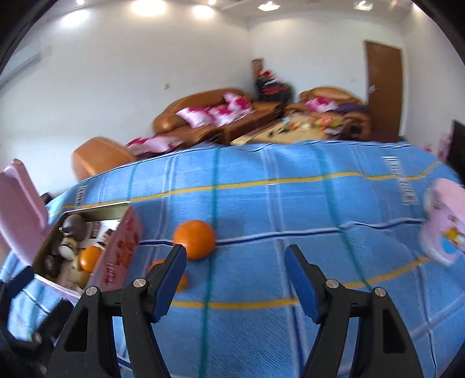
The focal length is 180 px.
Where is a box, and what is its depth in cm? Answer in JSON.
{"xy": [110, 271], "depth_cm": 15.1}
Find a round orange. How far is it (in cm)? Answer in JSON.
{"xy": [196, 235], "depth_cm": 18.1}
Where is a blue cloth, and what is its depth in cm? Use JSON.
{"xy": [330, 198], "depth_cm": 21.7}
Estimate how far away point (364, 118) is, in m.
2.066
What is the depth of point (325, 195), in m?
0.221
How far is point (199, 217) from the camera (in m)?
0.235
